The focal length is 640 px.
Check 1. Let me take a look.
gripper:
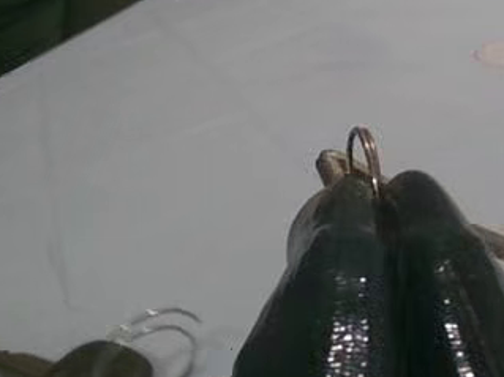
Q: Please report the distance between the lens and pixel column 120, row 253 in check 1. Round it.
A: Estimated at 10 in.
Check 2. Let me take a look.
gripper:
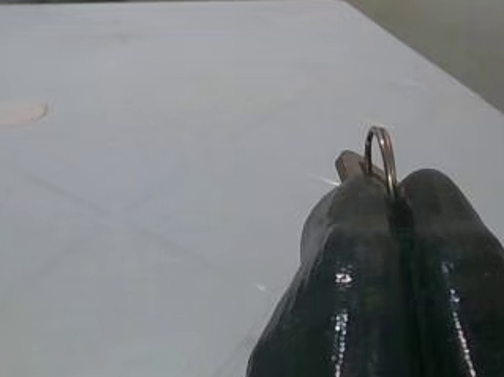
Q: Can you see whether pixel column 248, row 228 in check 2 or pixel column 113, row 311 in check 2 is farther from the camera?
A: Pixel column 248, row 228 in check 2 is deeper.
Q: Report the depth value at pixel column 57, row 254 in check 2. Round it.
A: 13 in from the camera.
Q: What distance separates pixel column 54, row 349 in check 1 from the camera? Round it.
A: 8 in, roughly.
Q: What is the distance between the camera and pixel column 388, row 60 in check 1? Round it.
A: It's about 15 in away.
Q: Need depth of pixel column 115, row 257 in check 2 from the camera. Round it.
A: The depth is 13 in.
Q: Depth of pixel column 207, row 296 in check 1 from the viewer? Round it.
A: Approximately 9 in.
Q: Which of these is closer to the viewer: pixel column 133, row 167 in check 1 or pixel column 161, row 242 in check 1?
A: Pixel column 161, row 242 in check 1 is in front.
